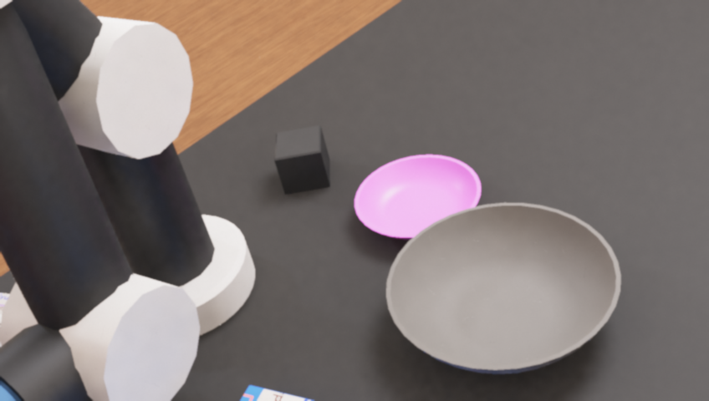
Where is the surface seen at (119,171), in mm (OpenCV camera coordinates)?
(-155, -19, 591)

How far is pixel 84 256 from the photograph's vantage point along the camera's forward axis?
0.526 metres

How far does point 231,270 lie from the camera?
663 mm

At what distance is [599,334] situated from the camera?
1.952ft

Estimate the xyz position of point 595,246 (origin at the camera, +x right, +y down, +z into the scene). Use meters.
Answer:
(0.165, 0.031, 0.612)

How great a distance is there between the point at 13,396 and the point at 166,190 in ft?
0.557

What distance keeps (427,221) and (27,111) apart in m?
0.332

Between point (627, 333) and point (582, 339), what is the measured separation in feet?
0.201

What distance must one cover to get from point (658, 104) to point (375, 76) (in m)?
0.276

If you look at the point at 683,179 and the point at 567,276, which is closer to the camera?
the point at 567,276

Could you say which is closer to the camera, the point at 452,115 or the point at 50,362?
the point at 50,362

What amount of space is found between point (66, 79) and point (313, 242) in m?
0.259

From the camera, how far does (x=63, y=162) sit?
1.666ft

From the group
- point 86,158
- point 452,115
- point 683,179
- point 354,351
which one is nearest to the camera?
point 86,158

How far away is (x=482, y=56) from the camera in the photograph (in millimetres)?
889

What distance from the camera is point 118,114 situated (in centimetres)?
54.4

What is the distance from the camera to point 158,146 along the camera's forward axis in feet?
1.901

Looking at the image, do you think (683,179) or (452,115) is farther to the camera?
(452,115)

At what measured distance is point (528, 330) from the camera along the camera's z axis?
0.604 meters

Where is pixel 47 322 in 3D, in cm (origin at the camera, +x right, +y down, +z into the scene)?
(-18.6, 7.4, 54.1)

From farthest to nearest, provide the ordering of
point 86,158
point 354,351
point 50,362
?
point 354,351 → point 86,158 → point 50,362

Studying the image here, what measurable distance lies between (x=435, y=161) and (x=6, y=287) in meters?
0.377

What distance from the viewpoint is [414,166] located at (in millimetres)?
750
